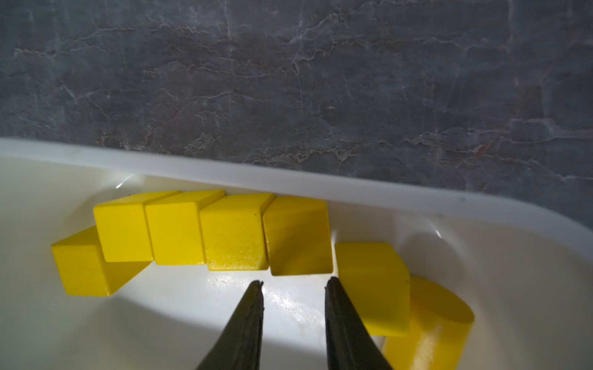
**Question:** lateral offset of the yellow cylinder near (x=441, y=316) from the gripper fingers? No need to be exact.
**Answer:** right by 3 inches

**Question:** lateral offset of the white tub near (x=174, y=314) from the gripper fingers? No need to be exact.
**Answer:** left by 3 inches

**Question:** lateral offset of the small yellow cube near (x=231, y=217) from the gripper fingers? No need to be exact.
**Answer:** left by 1 inch

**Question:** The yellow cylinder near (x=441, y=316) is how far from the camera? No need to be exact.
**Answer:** 4 inches

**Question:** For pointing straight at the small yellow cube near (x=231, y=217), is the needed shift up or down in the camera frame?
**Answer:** up

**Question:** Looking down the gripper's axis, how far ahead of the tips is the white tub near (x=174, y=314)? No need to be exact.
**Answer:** 1 inch

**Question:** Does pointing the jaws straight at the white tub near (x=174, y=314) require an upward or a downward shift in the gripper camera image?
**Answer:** down

